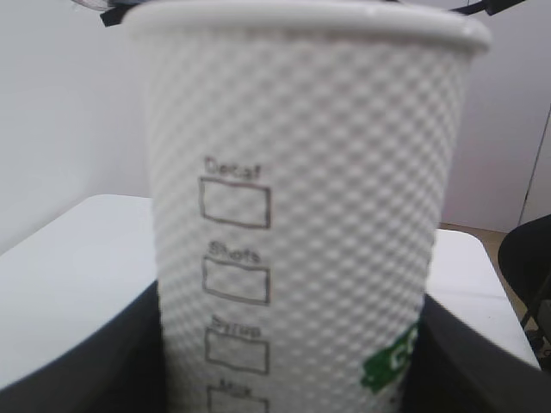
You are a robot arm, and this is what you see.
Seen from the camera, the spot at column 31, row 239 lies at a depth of 58.1 cm.
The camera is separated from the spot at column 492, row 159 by 193.1 cm.
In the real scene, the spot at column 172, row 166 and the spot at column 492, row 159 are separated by 211.3 cm, point to point.
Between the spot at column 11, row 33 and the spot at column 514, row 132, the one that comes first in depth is the spot at column 11, row 33.
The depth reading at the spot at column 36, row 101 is 57.1 cm.
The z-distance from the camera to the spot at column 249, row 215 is 7.0 cm.
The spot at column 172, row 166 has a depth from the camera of 7.4 cm.
